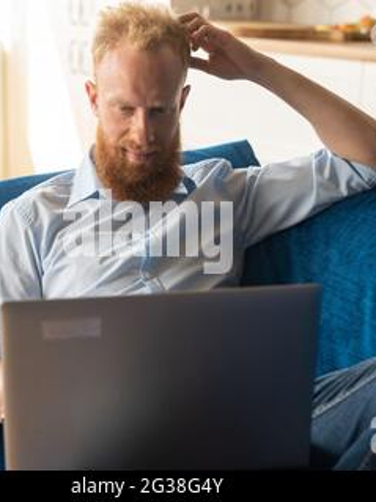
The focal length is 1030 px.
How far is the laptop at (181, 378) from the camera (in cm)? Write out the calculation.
Edge pixels: (3, 380), (314, 376)
Physical size ≈ 38.3 cm
Size in the image = sqrt((314 - 3)^2 + (380 - 376)^2) = 311 px
Distance from the camera = focal length * physical size / size in the image = 1030 * 38.3 / 311 = 126.8 cm
